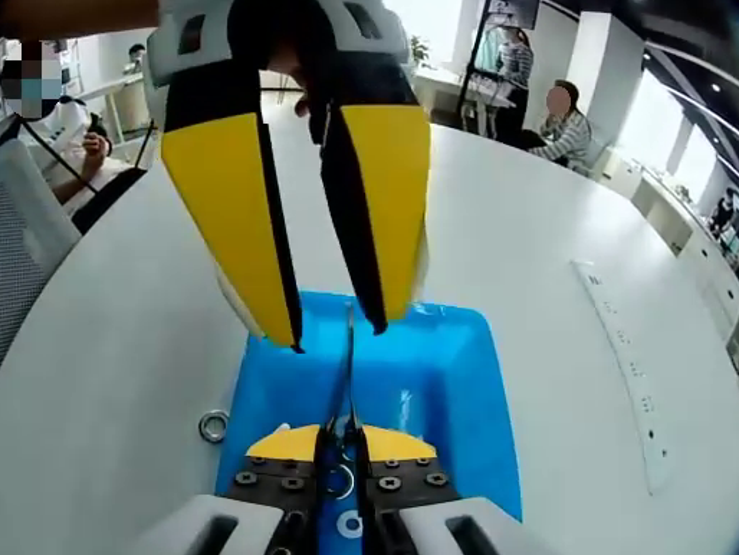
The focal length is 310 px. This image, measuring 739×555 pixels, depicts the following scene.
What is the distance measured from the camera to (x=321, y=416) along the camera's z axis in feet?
0.507

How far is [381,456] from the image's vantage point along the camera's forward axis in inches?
3.27

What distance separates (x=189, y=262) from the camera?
0.221 meters

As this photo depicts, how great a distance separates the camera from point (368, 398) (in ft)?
0.547

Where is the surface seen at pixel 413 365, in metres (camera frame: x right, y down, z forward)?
(0.028, 0.055, 0.182)

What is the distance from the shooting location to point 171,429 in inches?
5.08

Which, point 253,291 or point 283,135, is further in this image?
point 283,135

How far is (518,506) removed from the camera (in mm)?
87

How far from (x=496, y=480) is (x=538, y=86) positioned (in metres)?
4.350

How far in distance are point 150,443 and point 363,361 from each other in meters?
0.139

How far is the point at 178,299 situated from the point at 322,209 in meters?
0.168

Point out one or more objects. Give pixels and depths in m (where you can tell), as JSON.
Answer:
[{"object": "container", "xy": [466, 416], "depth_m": 0.148}, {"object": "tweezers", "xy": [350, 363]}]

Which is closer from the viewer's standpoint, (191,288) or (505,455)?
(505,455)

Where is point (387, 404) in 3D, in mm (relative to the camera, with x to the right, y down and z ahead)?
(11, 74, 166)

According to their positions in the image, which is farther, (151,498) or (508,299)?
(508,299)

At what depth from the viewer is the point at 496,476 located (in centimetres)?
10.7

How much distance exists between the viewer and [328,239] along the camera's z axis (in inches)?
10.56

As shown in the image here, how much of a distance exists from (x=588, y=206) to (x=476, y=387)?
57.6 centimetres
